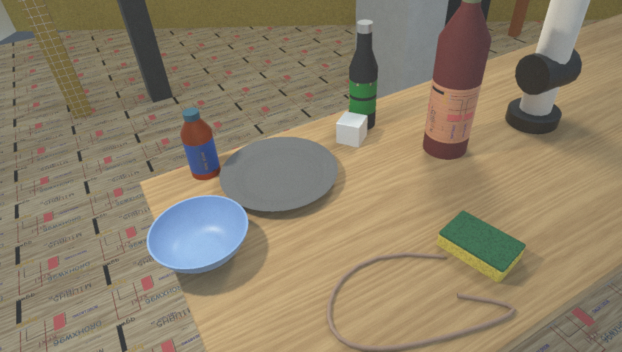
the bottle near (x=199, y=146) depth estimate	776 mm
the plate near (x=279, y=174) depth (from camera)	824 mm
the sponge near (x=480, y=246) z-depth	624 mm
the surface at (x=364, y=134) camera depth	904 mm
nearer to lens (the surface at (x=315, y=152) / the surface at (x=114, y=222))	the surface at (x=315, y=152)
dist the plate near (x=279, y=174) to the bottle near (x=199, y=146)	161 mm
